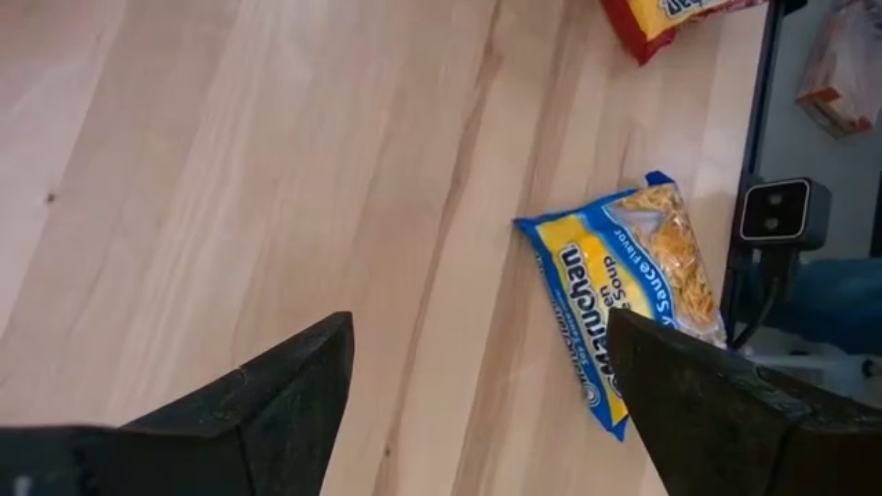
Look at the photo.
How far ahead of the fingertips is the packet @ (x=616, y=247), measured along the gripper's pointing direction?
164 mm ahead.
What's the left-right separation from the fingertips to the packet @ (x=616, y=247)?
Around 96 mm right.
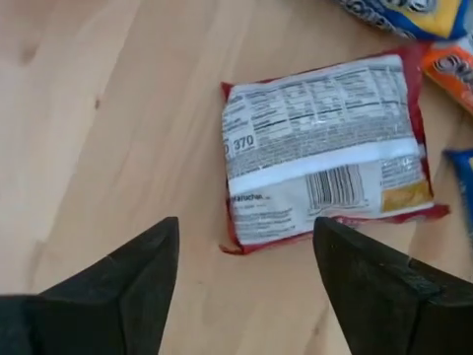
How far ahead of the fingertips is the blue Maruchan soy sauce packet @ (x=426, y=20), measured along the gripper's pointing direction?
116 mm ahead.
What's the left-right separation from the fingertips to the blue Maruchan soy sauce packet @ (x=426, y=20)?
Around 113 mm right.
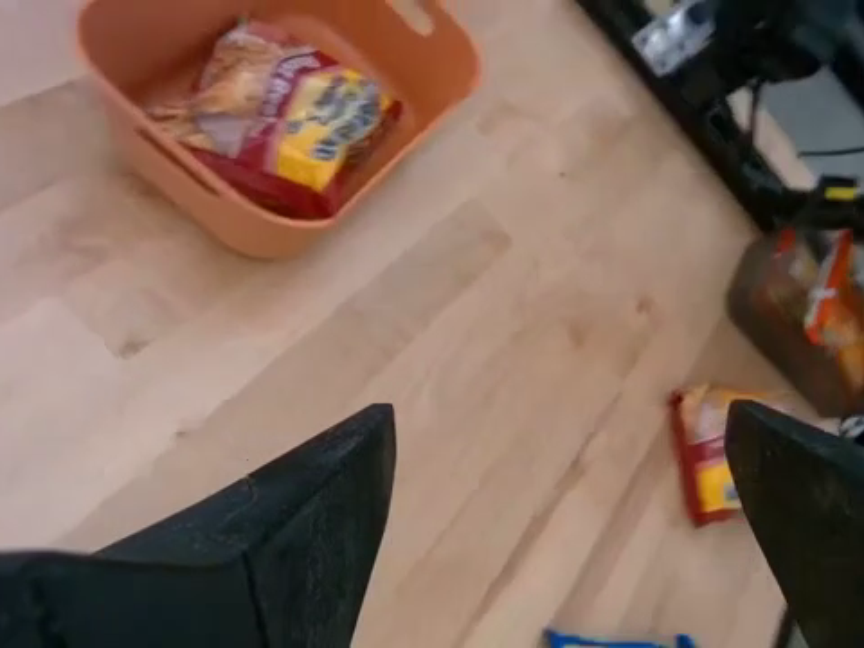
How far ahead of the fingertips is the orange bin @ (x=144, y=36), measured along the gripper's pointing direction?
232 mm ahead.
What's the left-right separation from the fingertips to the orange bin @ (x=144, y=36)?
Around 200 mm left.
